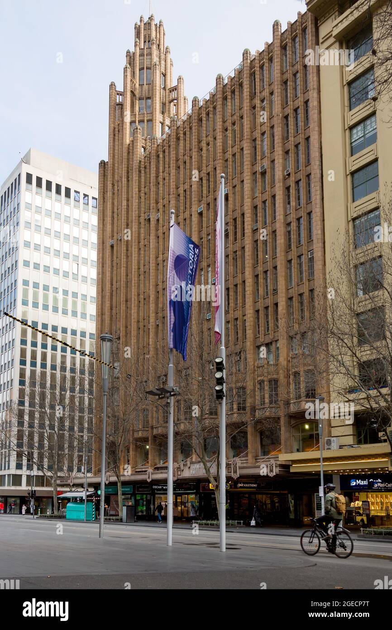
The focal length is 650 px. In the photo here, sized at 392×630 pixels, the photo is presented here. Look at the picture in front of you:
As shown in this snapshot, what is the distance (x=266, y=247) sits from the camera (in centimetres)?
5578

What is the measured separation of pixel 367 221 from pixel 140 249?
4316 cm

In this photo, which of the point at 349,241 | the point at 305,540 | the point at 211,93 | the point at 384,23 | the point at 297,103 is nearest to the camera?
the point at 384,23

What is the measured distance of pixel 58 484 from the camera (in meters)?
79.7

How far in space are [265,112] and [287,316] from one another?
19.6 metres

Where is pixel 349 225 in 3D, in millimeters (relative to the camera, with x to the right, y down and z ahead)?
(11050, -6428, 47000)

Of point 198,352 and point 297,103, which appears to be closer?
point 198,352

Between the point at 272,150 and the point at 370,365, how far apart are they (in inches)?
1149

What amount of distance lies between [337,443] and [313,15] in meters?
34.1

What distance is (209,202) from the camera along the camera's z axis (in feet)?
213

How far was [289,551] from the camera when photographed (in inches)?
780

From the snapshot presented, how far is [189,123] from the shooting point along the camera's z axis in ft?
230

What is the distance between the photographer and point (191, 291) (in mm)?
21188

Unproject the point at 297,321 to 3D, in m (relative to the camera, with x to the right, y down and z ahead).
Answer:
(6.74, 0.44, 43.38)

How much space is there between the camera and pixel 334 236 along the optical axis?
47.9 meters

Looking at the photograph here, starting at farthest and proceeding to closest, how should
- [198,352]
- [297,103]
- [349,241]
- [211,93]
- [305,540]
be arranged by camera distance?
1. [211,93]
2. [297,103]
3. [198,352]
4. [349,241]
5. [305,540]

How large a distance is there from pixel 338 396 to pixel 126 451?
35.5 m

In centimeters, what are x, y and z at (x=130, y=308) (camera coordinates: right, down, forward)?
(-780, -72, 7744)

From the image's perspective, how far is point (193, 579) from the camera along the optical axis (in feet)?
37.2

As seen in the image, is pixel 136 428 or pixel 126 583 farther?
pixel 136 428

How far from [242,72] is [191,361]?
29.3 metres

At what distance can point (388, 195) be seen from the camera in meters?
42.1

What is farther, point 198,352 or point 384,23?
point 198,352
